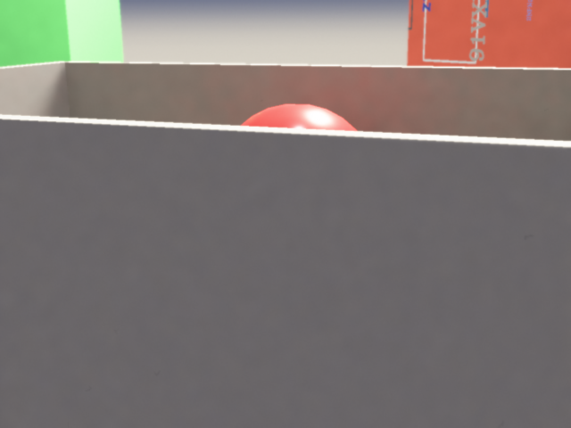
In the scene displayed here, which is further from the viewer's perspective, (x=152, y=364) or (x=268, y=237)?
(x=152, y=364)

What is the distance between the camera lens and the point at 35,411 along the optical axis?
19.0 cm

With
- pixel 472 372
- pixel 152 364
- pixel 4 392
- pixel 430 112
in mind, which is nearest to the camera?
pixel 472 372

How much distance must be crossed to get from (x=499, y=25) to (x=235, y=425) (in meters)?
0.39

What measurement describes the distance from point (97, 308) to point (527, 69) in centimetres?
21.8

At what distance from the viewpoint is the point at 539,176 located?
12.9cm

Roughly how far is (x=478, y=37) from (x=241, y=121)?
0.22 m

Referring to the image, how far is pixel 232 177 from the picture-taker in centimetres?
15.1

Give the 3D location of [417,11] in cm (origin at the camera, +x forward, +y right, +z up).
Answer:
(52.7, 9.8, 15.2)

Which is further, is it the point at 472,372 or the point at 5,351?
the point at 5,351

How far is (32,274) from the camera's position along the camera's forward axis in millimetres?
177

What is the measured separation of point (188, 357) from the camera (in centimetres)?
16.7

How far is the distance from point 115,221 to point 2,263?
1.49 inches

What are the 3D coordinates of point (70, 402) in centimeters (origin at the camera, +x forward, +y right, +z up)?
(18.4, -5.6, -4.9)

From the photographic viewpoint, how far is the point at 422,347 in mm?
145

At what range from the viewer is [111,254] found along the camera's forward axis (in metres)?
0.17

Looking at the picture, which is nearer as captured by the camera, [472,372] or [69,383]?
[472,372]

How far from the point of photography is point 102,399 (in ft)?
0.59

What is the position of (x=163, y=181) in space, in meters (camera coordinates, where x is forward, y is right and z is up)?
(0.157, -0.027, 0.007)

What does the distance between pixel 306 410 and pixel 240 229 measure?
4.4cm

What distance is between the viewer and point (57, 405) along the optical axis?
0.611ft

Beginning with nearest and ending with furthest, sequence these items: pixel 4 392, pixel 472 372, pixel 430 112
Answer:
pixel 472 372, pixel 4 392, pixel 430 112

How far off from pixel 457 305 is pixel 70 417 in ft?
0.35
